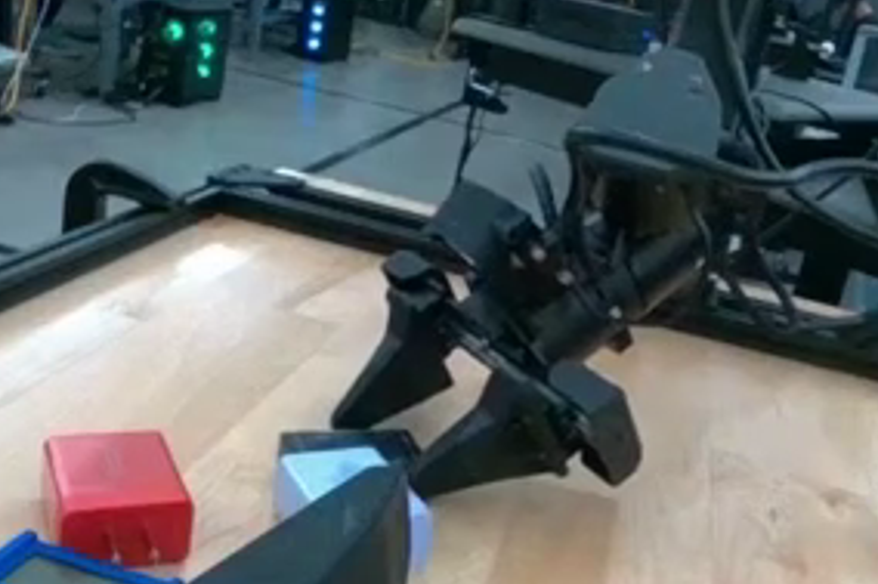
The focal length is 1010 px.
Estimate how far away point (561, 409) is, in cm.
43.5
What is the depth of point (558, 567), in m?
0.432
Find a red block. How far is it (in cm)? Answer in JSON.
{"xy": [115, 492], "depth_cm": 36.6}
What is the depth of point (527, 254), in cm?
46.3
